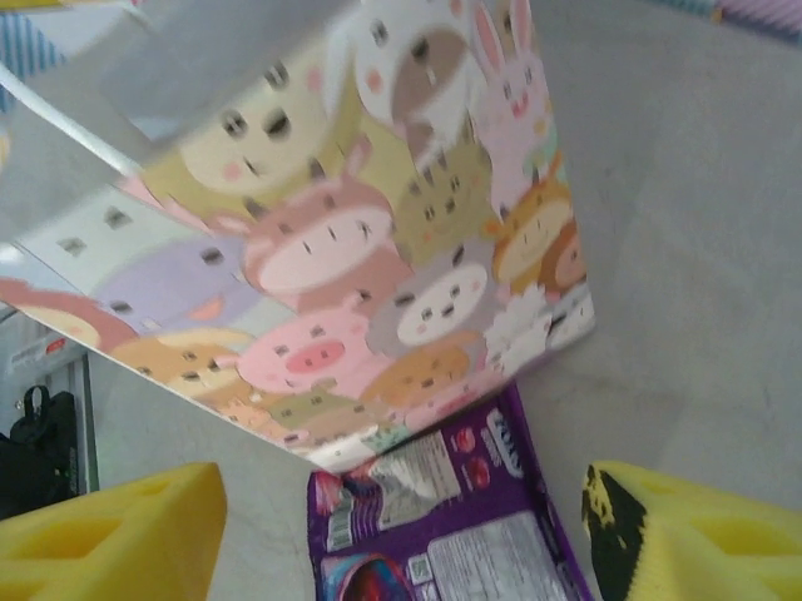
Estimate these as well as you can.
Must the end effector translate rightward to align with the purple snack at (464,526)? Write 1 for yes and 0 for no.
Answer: 1
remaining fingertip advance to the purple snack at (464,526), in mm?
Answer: 121
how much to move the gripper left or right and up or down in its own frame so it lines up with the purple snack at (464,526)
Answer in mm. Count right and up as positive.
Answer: (36, -159)
